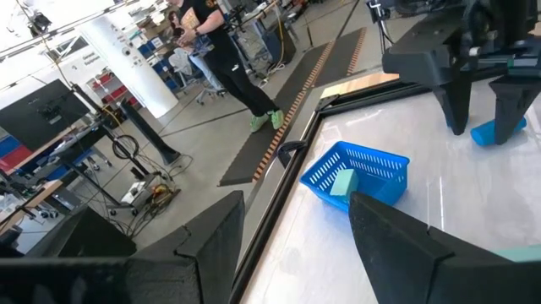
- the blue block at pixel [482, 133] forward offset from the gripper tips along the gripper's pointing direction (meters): 0.30
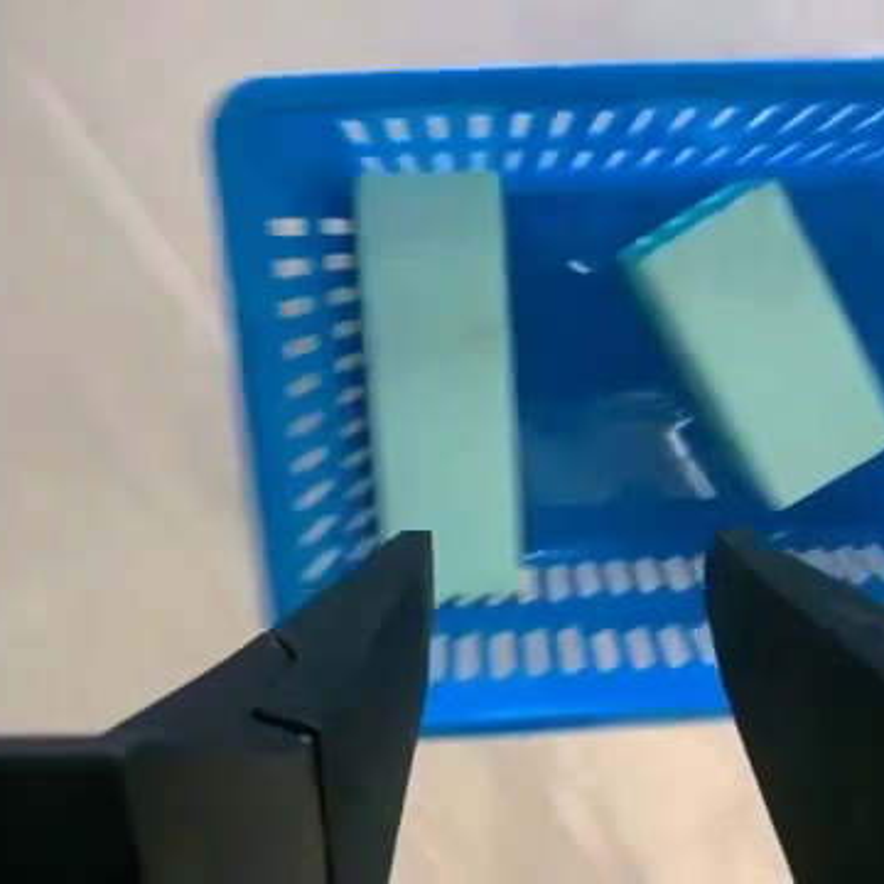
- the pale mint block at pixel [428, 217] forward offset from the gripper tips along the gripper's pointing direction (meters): 0.06
